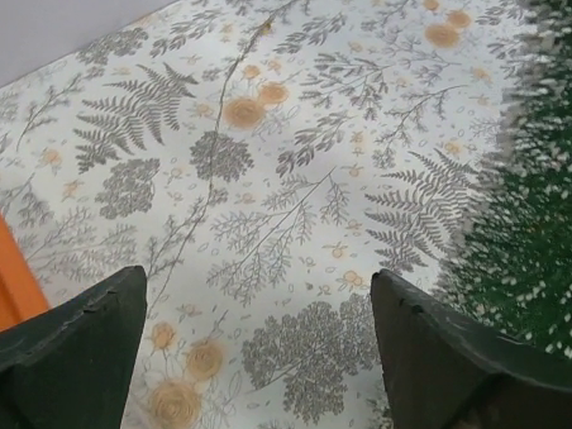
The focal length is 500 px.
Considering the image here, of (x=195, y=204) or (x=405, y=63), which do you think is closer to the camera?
(x=195, y=204)

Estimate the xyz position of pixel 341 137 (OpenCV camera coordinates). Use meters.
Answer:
(0.055, -0.078, 0.501)

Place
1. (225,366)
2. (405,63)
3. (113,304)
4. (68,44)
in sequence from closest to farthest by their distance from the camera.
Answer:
(113,304)
(225,366)
(68,44)
(405,63)

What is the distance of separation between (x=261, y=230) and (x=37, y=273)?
0.636 feet

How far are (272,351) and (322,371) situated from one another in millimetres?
42

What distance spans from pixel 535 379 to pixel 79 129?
48.4 centimetres

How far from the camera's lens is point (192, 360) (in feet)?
1.255

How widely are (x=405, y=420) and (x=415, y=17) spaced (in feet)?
1.893

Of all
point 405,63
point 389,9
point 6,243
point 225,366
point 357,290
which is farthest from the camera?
point 389,9

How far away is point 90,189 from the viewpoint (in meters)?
0.447

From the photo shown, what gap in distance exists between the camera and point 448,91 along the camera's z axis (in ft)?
1.786

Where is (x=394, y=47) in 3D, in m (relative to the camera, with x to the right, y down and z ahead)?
(0.123, -0.191, 0.571)

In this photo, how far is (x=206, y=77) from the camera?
524 millimetres

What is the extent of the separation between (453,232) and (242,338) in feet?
0.710

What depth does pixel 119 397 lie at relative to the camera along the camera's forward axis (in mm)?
121

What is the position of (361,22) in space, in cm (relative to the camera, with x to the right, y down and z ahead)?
(8.8, -22.7, 58.7)

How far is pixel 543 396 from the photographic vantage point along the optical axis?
60 mm

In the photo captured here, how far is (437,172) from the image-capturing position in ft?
1.611

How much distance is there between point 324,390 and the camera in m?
0.381

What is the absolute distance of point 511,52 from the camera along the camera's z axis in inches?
23.00

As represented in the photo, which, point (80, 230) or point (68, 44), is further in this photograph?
point (68, 44)

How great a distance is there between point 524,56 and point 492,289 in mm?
519

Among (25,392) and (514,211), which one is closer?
(25,392)
